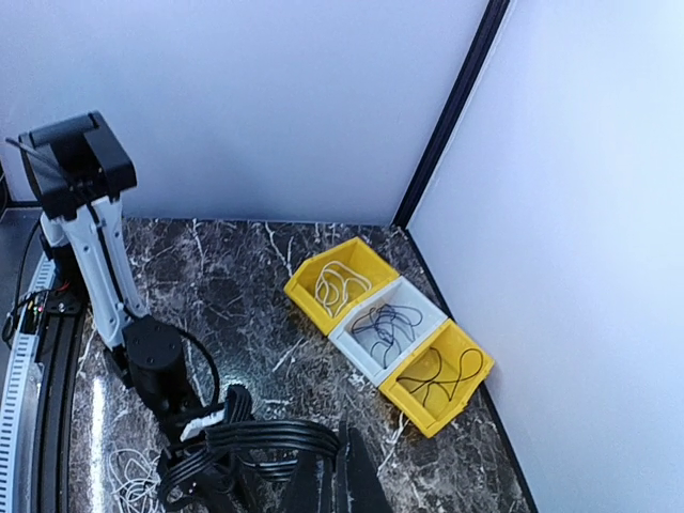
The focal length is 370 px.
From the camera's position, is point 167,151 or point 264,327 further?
point 167,151

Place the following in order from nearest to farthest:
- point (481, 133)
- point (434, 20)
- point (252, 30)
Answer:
point (252, 30) < point (434, 20) < point (481, 133)

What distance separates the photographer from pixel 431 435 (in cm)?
51.3

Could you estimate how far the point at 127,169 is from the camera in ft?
0.968

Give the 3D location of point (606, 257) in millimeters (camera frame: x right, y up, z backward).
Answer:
(406, 0, -438)

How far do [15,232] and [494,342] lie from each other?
3.355ft

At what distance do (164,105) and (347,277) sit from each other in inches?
19.56

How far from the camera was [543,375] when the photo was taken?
0.535m

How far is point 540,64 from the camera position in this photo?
1.738 ft

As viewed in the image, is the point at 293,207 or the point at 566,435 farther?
the point at 293,207

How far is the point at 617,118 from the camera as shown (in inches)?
15.87

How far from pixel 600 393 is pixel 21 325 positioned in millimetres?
941

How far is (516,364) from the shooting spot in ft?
1.961

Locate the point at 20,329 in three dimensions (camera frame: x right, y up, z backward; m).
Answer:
(-0.528, -0.123, -0.458)

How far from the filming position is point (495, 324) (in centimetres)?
65.8

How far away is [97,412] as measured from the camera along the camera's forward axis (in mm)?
425

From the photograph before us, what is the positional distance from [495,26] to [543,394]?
0.724m

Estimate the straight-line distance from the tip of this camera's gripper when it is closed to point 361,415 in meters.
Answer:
0.498

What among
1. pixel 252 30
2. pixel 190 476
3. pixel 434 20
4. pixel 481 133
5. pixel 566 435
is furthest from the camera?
pixel 481 133

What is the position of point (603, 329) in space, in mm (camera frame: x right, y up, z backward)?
(404, -108, -435)

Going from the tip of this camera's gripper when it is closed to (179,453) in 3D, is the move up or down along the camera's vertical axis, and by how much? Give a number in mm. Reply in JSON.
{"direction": "down", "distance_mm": 141}

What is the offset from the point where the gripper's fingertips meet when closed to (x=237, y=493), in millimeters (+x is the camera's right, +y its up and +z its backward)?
(-99, -195, -227)

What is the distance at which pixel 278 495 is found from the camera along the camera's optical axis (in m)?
0.426

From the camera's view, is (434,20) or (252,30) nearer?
(252,30)

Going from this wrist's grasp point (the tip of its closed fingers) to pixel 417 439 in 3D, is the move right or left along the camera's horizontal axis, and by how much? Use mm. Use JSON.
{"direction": "right", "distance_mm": 139}

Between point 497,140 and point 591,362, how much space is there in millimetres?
450

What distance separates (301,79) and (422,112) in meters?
0.290
